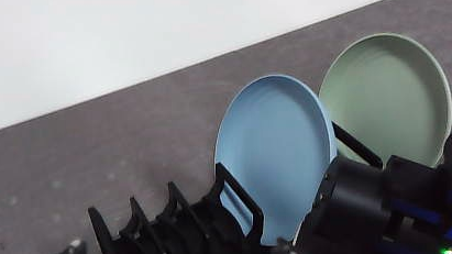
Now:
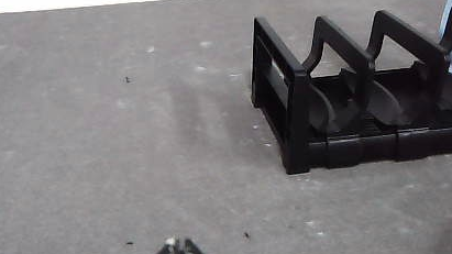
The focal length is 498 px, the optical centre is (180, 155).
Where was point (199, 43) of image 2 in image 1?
[52, 184]
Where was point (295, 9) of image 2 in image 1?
[122, 124]
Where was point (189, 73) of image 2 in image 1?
[50, 226]
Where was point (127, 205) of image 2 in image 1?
out of view
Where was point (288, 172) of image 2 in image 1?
out of view
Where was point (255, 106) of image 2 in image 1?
out of view
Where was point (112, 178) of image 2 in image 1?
out of view
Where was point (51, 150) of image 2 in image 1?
out of view
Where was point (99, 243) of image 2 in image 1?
out of view
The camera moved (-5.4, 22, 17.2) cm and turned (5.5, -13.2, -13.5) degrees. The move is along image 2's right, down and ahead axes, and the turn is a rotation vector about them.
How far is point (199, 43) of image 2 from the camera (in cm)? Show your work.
In image 1: (52, 184)
Lens distortion: small
Without the rotation = (52, 184) rotated by (-5.5, 13.2, 13.5) degrees = (159, 214)
Parallax in y = 214 - 43 = 171 px
Pixels from centre = 214 - 155 = 59 px
Depth = (focal length · move down - pixels from centre · move ahead) / parallax = (498 · 22 - 59 · 17.2) / 171 = (10956 - 1014.8) / 171 = 9941.2 / 171 = 58.1 cm
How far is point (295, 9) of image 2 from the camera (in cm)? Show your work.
In image 1: (122, 124)
Lens distortion: small
Without the rotation = (122, 124) rotated by (-5.5, 13.2, 13.5) degrees = (239, 172)
Parallax in y = 172 - 9 = 163 px
Pixels from centre = 172 - 155 = 17 px
Depth = (focal length · move down - pixels from centre · move ahead) / parallax = (498 · 22 - 17 · 17.2) / 163 = (10956 - 292.4) / 163 = 10663.6 / 163 = 65.4 cm
